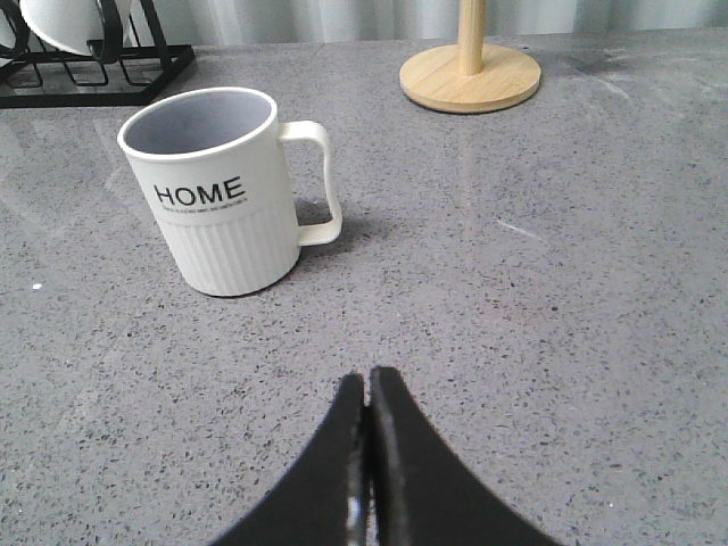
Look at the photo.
The cup at pixel column 248, row 232 width? (in millimeters) No need to be exact.
102
What is the depth value of the cup at pixel column 248, row 232? (in millimeters) No need to be exact.
304
